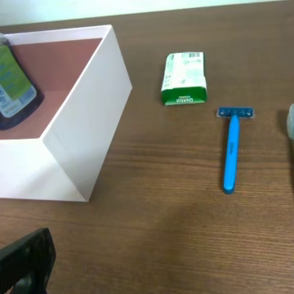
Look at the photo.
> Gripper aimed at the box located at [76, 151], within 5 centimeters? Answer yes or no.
No
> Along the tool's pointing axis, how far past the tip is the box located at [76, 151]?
14.5 centimeters
